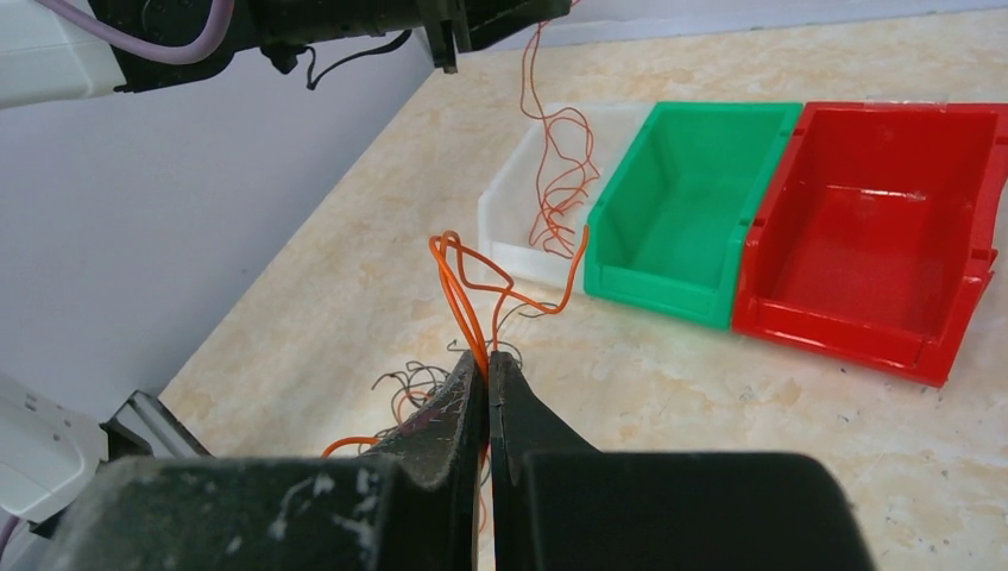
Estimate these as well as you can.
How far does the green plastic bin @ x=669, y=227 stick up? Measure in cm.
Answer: 7.8 cm
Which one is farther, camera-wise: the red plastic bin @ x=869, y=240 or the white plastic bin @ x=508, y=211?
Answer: The white plastic bin
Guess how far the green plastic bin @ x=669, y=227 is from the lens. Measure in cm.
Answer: 47.1 cm
